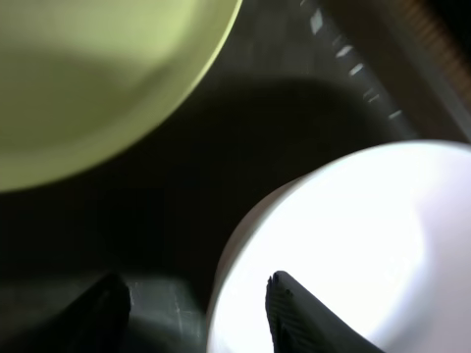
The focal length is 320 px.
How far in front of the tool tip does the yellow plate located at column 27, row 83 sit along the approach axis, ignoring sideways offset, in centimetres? Approximately 4.9 centimetres.
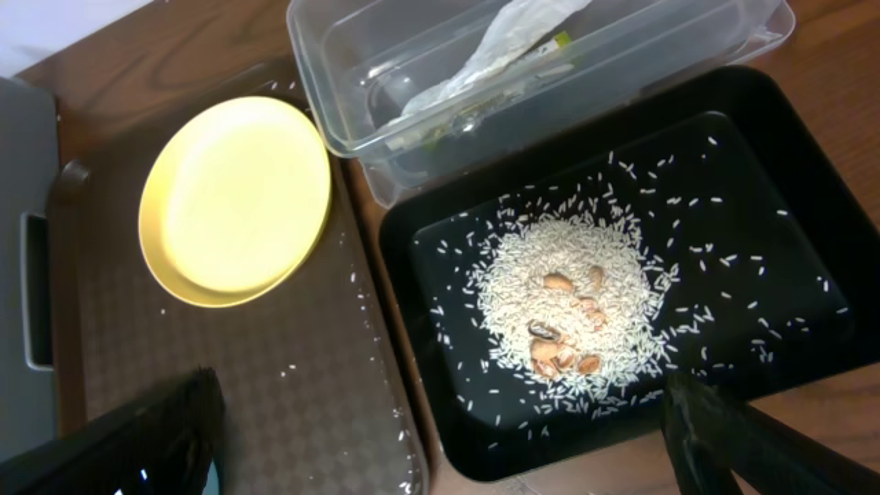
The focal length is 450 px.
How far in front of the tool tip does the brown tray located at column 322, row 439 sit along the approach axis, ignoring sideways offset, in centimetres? Approximately 16.5 centimetres.
